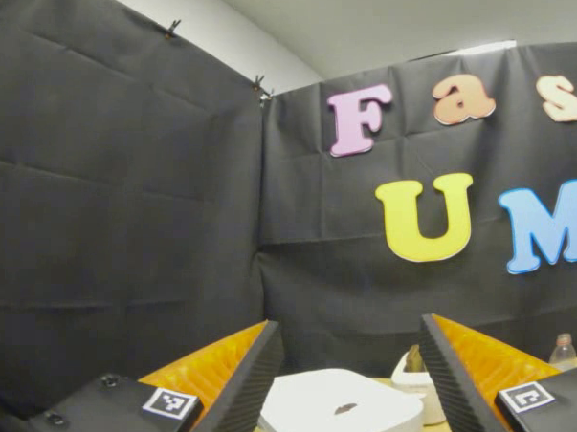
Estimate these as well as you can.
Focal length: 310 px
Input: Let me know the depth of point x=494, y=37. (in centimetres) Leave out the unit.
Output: 207.1
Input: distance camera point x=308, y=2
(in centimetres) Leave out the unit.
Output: 208.0
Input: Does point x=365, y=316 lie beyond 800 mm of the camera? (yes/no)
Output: Yes.
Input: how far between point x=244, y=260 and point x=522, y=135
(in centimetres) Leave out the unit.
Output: 127.6
